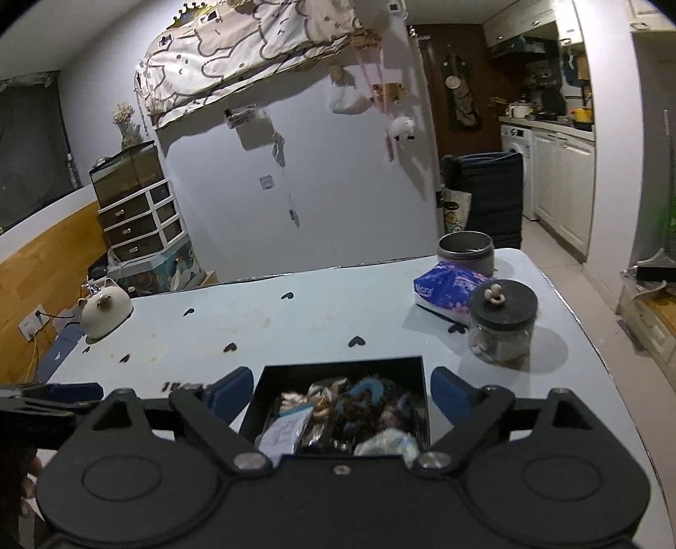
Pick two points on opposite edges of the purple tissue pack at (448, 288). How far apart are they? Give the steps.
Real size ≈ 8.7 cm
Endpoints: (437, 314), (458, 266)
Size in pixels = √((458 − 437)² + (314 − 266)²) = 52 px
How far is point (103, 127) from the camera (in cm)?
107.0
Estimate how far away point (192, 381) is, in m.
0.483
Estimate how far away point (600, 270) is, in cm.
143.0
